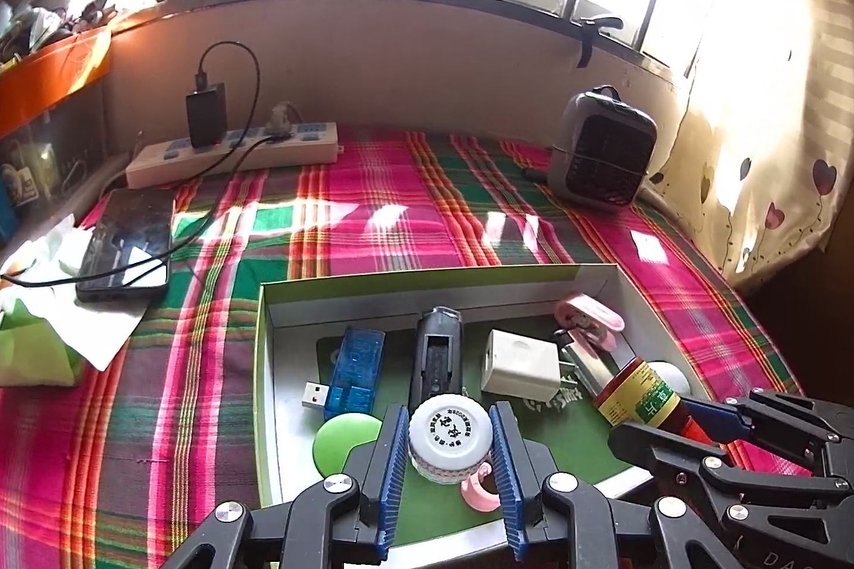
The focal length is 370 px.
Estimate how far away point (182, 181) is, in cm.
29.2
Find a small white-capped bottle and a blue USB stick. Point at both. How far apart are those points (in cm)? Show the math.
Small white-capped bottle: at (449, 433), depth ≈ 10.9 cm
Blue USB stick: at (351, 364), depth ≈ 17.6 cm
Gap in the image plane ≈ 4.9 cm
Depth gap = 17.6 - 10.9 = 6.7 cm
Total distance = √(gap in the image plane² + depth gap²) = √(4.9² + 6.7²) = 8.3 cm
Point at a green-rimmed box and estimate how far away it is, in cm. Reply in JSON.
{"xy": [422, 279], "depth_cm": 20.8}
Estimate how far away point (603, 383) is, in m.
0.202
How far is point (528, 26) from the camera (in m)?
0.381
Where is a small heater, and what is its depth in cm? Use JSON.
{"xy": [606, 152], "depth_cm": 34.4}
